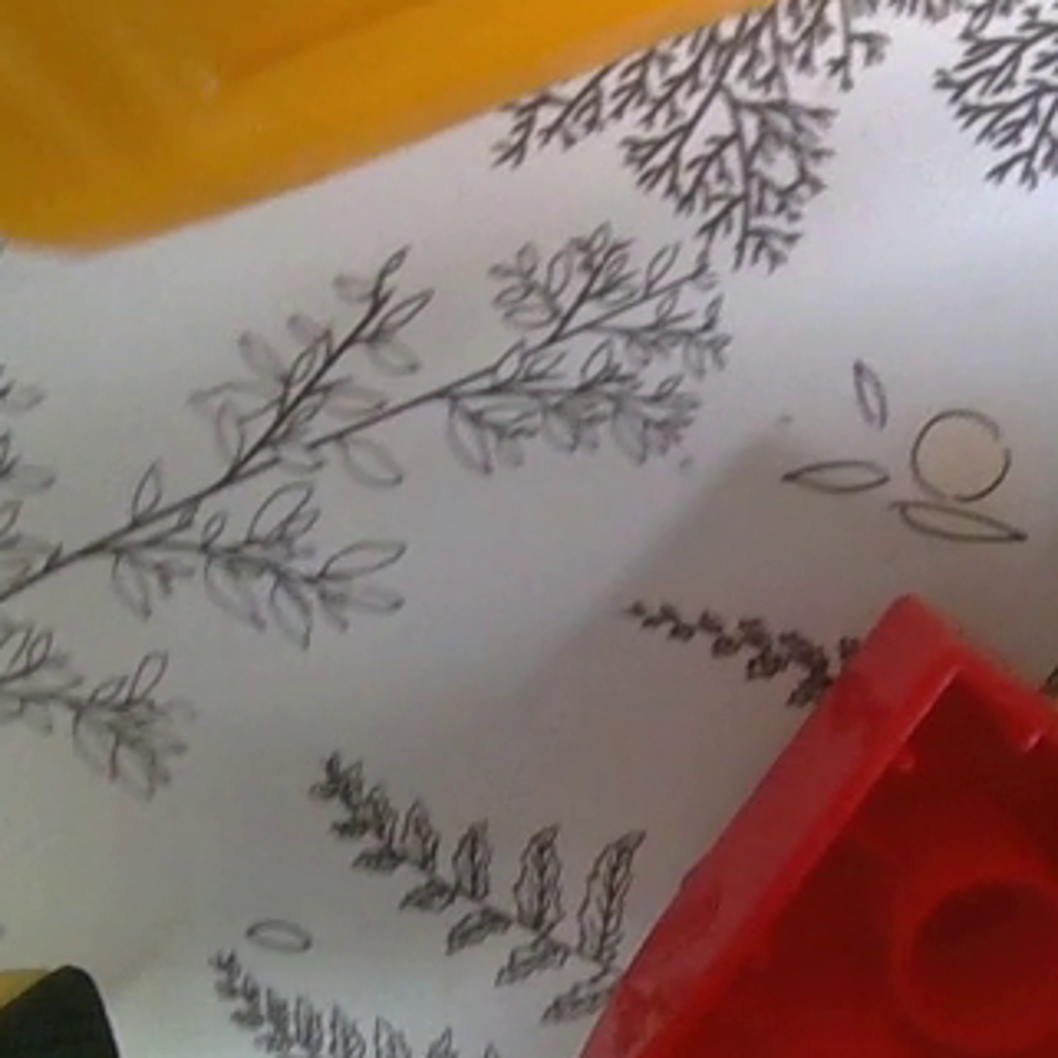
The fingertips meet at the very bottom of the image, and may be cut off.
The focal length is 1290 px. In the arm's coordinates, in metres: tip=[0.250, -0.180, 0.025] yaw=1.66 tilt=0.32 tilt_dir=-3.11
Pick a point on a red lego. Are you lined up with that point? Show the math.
Red lego: at (954, 967)
Where the gripper would land: (731, 1025)
Error right in the image ≈ 0.016 m
Error up in the image ≈ 0.008 m
Image right, in the arm's axes = (cos(yaw), sin(yaw)) = (cos(1.66), sin(1.66)) = (-0.089, 0.996)
Image up, in the arm's axes = (-sin(yaw), cos(yaw)) = (-0.996, -0.089)
Move = error right × image right + error up × image up = 0.016 × (-0.089, 0.996) + 0.008 × (-0.996, -0.089) = (-0.009, 0.015) m
New position = tip + move = (0.250, -0.180) + (-0.009, 0.015) = (0.241, -0.165) m
Distance to move = √((-0.009)² + 0.015²) = 0.017 m
Lined up (within 0.02 m)? 0.017 < 0.02, so yes
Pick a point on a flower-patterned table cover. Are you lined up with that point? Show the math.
Flower-patterned table cover: at (281, 617)
Where the gripper would land: (731, 1025)
Error right in the image ≈ -0.035 m
Error up in the image ≈ 0.029 m
Image right, in the arm's axes = (cos(yaw), sin(yaw)) = (cos(1.66), sin(1.66)) = (-0.089, 0.996)
Image up, in the arm's axes = (-sin(yaw), cos(yaw)) = (-0.996, -0.089)
Move = error right × image right + error up × image up = -0.035 × (-0.089, 0.996) + 0.029 × (-0.996, -0.089) = (-0.026, -0.037) m
New position = tip + move = (0.250, -0.180) + (-0.026, -0.037) = (0.224, -0.217) m
Distance to move = √((-0.026)² + (-0.037)²) = 0.045 m
Lined up (within 0.02 m)? 0.045 ≥ 0.02, so no
